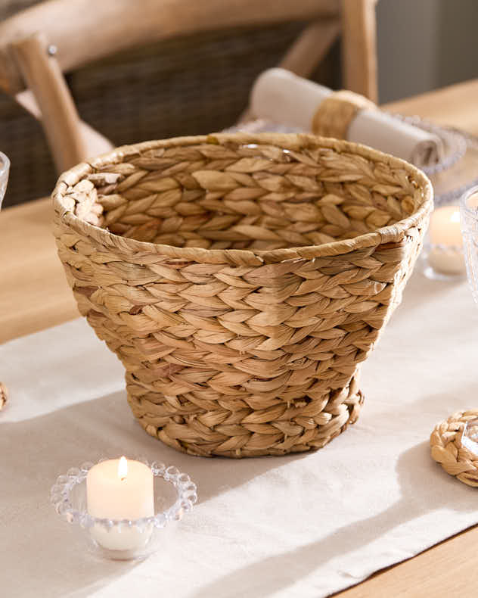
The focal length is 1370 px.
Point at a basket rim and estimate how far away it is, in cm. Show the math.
Pixel: (242, 253)
Endpoints: (54, 202), (432, 205)
Apparent size = sqrt((432 - 54)^2 + (205 - 202)^2) = 378 px
Physical size ≈ 25.8 cm
Distance from the camera = focal length * physical size / apparent size = 1370 * 25.8 / 378 = 93.5 cm
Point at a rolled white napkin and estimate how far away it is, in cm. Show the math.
Pixel: (362, 129)
Endpoints: (253, 86), (442, 154)
Apparent size = sqrt((442 - 253)^2 + (154 - 86)^2) = 201 px
Physical size ≈ 21.7 cm
Distance from the camera = focal length * physical size / apparent size = 1370 * 21.7 / 201 = 147.9 cm
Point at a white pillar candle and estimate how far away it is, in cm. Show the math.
Pixel: (120, 501)
Endpoints: (119, 459), (122, 549)
Apparent size = sqrt((122 - 119)^2 + (549 - 459)^2) = 90 px
Physical size ≈ 6.0 cm
Distance from the camera = focal length * physical size / apparent size = 1370 * 6.0 / 90 = 91.3 cm
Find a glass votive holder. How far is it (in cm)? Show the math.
Pixel: (125, 530)
Endpoints: (60, 516), (191, 507)
Apparent size = sqrt((191 - 60)^2 + (516 - 507)^2) = 131 px
Physical size ≈ 8.8 cm
Distance from the camera = focal length * physical size / apparent size = 1370 * 8.8 / 131 = 92.0 cm
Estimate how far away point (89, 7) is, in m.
1.772
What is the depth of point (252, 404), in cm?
96.8
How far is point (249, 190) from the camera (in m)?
1.150
